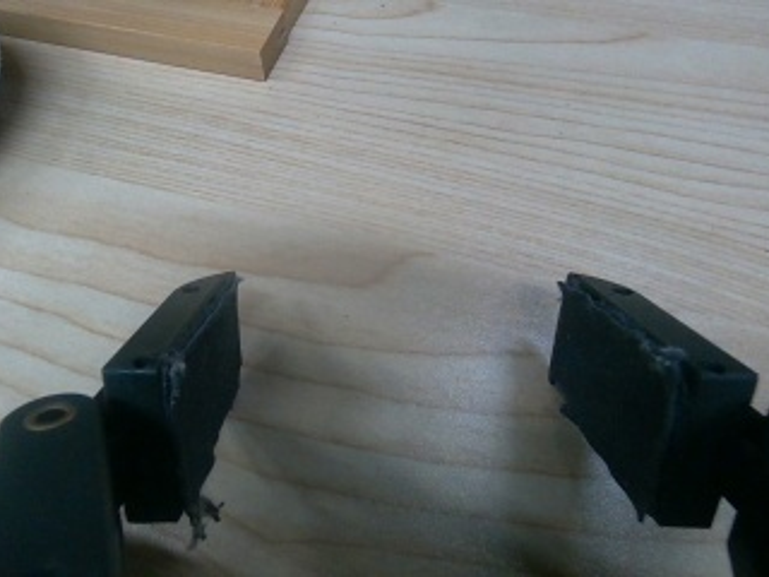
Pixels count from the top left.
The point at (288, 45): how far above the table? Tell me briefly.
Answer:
It's 0.0 cm up.
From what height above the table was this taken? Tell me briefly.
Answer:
The camera is at 10.3 cm.
